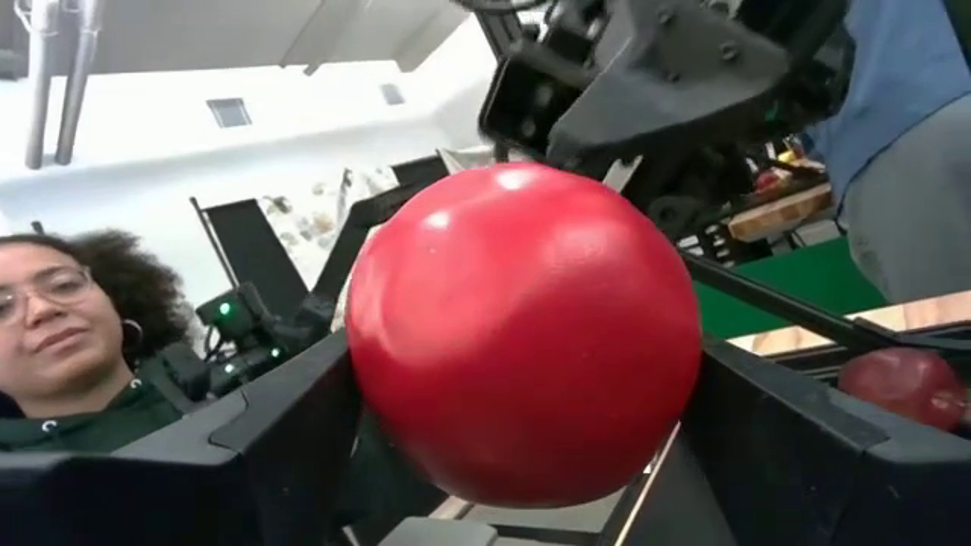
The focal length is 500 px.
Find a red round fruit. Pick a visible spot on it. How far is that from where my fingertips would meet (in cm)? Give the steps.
Where the fingertips would meet: pixel (531, 355), depth ≈ 10.9 cm
Red round fruit: pixel (524, 331), depth ≈ 7.9 cm
Ahead = object depth - fingertip depth = 7.9 - 10.9 = -3.0 cm
Right of the fingertips ≈ -0.4 cm
Down from the fingertips ≈ -0.9 cm
Straight-line distance = √(ahead² + right² + down²) = √((-3.0)² + (-0.4)² + (-0.9)²) = 3.2 cm
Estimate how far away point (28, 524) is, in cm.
3.6
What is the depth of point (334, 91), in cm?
379.2
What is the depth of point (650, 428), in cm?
8.5
